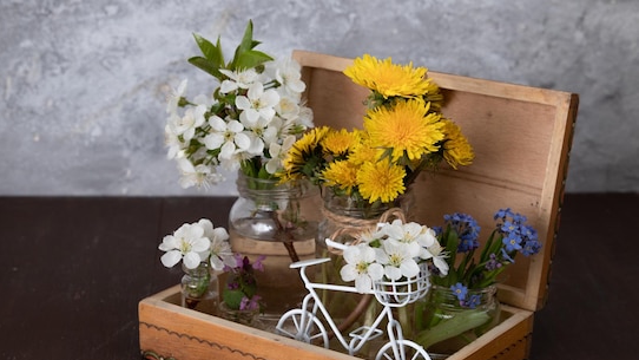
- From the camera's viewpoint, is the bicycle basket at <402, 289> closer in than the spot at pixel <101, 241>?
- yes
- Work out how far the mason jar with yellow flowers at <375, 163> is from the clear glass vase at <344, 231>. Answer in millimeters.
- 42 millimeters
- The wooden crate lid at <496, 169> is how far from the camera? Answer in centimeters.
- 90.5 centimeters
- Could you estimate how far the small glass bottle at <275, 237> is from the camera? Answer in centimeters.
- 91.5 centimeters
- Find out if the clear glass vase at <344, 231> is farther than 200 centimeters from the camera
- no
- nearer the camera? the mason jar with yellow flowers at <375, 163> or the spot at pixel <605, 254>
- the mason jar with yellow flowers at <375, 163>
